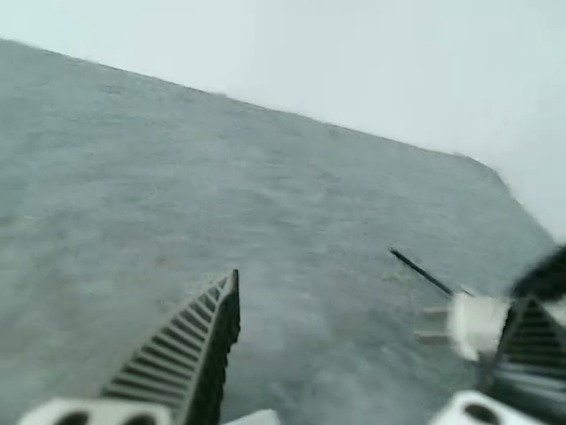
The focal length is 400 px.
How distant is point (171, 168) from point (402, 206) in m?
0.27

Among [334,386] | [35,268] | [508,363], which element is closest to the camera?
[508,363]

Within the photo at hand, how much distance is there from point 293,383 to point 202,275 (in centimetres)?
8.6

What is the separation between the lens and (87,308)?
0.678ft

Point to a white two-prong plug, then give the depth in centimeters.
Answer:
[468,323], 15.0 centimeters

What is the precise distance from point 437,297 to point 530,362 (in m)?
0.29

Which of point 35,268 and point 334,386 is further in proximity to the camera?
point 334,386

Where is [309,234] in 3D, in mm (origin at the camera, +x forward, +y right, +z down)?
(343, 24, 17)

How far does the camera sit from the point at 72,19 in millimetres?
372

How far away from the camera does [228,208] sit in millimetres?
319

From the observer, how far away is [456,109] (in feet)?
2.07

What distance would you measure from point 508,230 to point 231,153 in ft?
1.35

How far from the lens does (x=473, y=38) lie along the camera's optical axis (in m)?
0.55

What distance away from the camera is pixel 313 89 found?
51.5cm

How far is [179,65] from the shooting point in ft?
1.43

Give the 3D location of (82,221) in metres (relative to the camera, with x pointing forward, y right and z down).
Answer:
(0.246, -0.122, 0.005)

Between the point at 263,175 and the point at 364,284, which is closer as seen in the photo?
the point at 364,284

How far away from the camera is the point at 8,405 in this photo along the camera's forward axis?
161 mm
